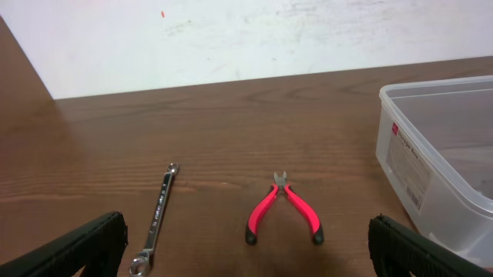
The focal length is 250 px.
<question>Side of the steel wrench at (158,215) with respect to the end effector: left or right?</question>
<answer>Pretty sure it's left.</answer>
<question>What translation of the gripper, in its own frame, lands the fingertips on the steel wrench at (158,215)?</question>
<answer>Move the gripper 10.9 cm to the left, 14.4 cm down and 15.9 cm forward.</answer>
